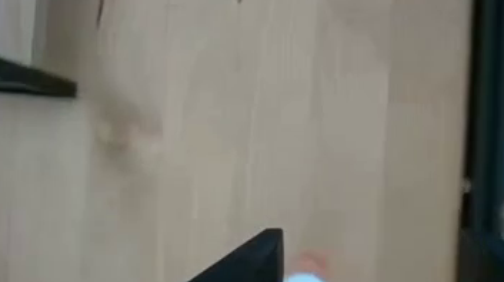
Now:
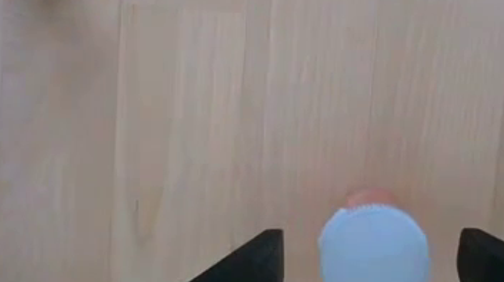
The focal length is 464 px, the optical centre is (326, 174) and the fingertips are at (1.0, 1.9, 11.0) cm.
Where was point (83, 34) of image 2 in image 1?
[137, 174]
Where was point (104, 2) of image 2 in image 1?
[148, 151]
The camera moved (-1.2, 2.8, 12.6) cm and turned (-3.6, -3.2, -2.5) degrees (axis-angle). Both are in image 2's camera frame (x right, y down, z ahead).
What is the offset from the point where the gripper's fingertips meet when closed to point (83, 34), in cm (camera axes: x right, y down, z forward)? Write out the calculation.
In image 1: (137, 174)
Lens distortion: small
Corrected for the turn = (137, 174) rotated by (3.6, 3.2, 2.5) degrees = (167, 138)
Parallax in y = 138 - 34 = 104 px
Pixels from centre = 138 - 174 = -36 px
Depth = (focal length * move down - pixels from centre * move ahead) / parallax = (464 * 2.8 - (-36) * 12.6) / 104 = (1299.2 - (-453.6)) / 104 = 1752.8 / 104 = 16.9 cm
Right of the camera = (x - centre x) * depth / focal length = (83 - 326) * 16.9 / 464 = -8.9 cm
Down from the camera = (y - centre y) * depth / focal length = (34 - 174) * 16.9 / 464 = -5.1 cm
From the fingertips = (right, down, depth) - fingertips = (-8.9, -5.1, 16.9) - (1.0, 1.9, 11.0) = (-9.9, -7.0, 5.9) cm
Between the fingers? no
